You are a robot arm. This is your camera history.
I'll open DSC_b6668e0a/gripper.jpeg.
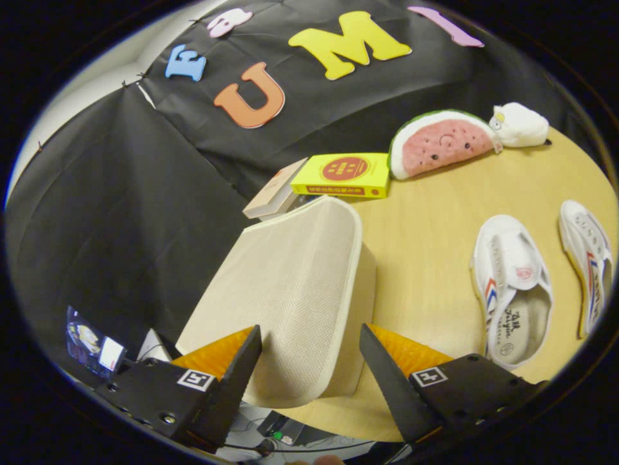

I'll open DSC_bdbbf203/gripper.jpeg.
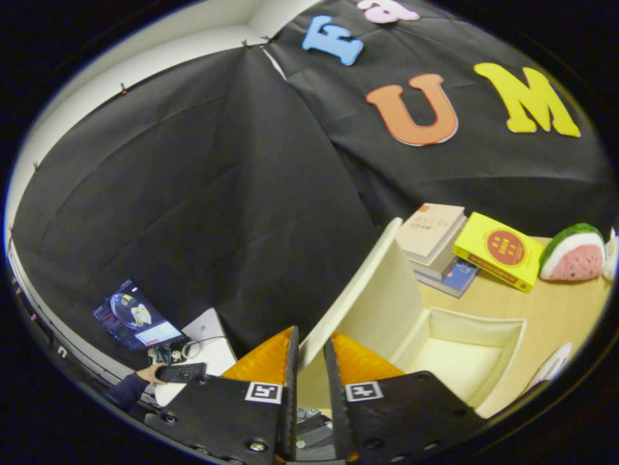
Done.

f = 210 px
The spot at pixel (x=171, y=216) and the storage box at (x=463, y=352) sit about 39.1 inches from each other.
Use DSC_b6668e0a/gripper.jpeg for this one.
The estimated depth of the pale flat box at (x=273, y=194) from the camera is 23.1 inches.
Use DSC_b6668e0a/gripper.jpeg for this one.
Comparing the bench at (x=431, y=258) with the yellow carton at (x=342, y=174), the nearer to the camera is the bench.
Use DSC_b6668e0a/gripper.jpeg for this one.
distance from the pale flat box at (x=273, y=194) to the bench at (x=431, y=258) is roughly 18.0 inches
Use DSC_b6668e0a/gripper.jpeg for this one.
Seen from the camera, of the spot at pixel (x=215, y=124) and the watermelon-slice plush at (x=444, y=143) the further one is the spot at pixel (x=215, y=124).
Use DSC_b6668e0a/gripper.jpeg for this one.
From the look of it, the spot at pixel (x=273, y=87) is 23.5 inches from the camera.
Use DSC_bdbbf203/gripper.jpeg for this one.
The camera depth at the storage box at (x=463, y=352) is 10.1 inches.
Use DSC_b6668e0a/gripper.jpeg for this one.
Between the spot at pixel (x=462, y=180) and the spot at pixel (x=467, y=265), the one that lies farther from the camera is the spot at pixel (x=462, y=180).
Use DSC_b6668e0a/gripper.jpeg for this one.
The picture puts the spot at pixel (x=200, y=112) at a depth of 29.0 inches.
